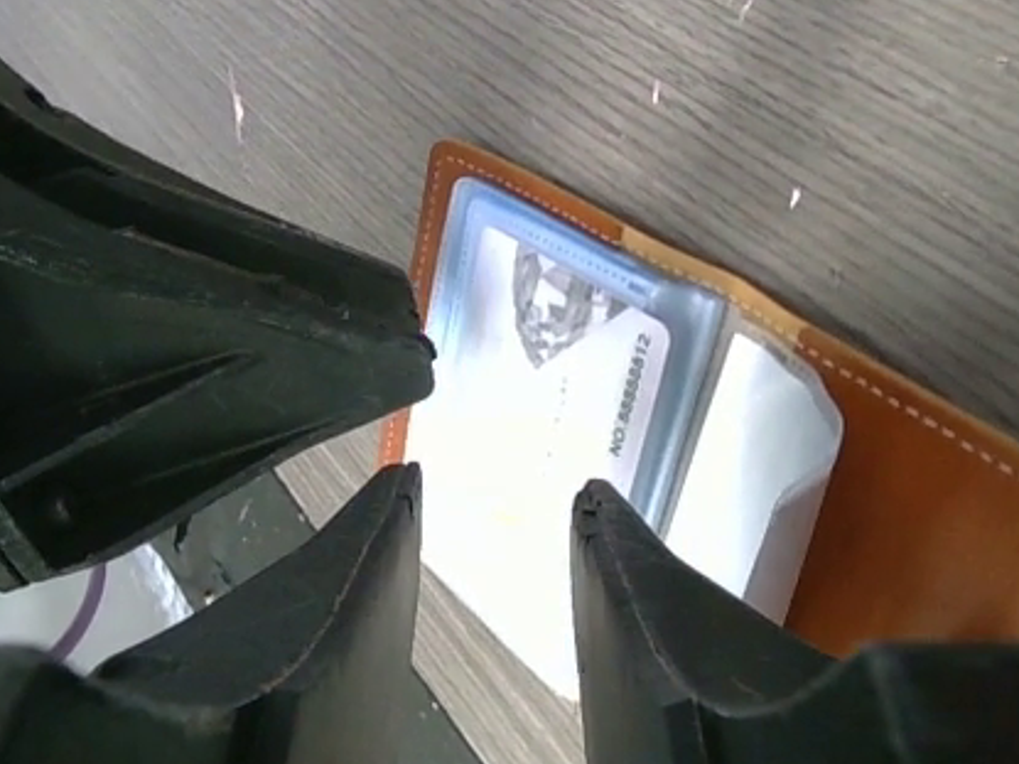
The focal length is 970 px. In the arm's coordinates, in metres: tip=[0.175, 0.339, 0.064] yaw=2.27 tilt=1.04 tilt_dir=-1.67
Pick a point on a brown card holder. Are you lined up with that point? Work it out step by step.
Brown card holder: at (956, 536)
Where the gripper would land if it went straight down: (677, 445)
Error right in the image ≈ 0.051 m
Error up in the image ≈ -0.005 m
Image right, in the arm's axes = (cos(yaw), sin(yaw)) = (cos(2.27), sin(2.27)) = (-0.644, 0.765)
Image up, in the arm's axes = (-sin(yaw), cos(yaw)) = (-0.765, -0.644)
Move = error right · image right + error up · image up = 0.051 · (-0.644, 0.765) + (-0.005) · (-0.765, -0.644) = (-0.029, 0.042) m
Target = tip + move = (0.175, 0.339) + (-0.029, 0.042) = (0.146, 0.381) m
Length of the move = √((-0.029)² + 0.042²) = 0.051 m
Lined up (within 0.02 m)? 0.051 ≥ 0.02, so no
